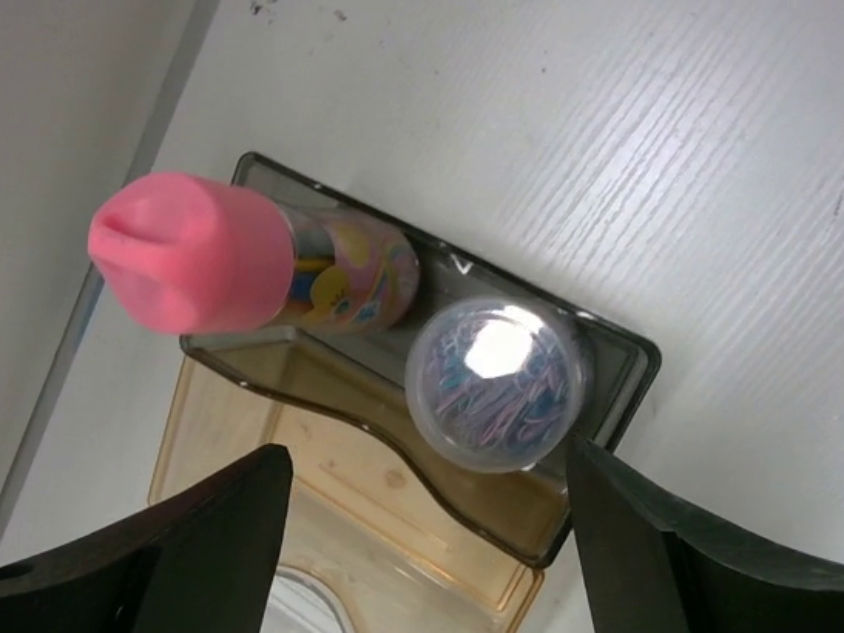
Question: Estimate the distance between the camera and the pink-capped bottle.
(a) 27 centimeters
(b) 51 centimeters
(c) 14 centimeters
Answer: (c) 14 centimeters

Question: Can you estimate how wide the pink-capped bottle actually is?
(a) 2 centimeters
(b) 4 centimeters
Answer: (b) 4 centimeters

